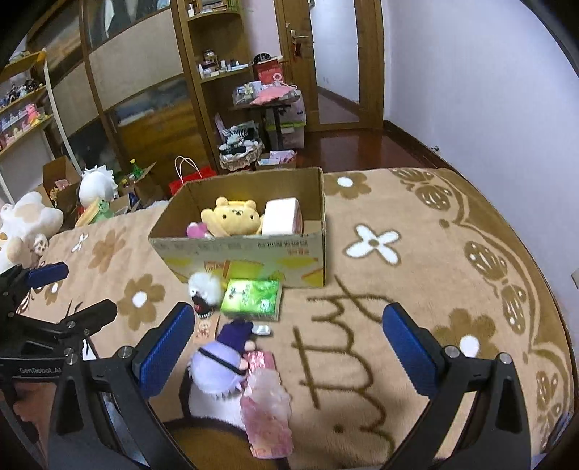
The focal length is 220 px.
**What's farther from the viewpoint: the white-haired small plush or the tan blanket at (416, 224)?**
I think the tan blanket.

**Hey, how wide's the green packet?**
Roughly 0.076m.

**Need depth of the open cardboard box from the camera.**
The camera is 0.262m from the open cardboard box.

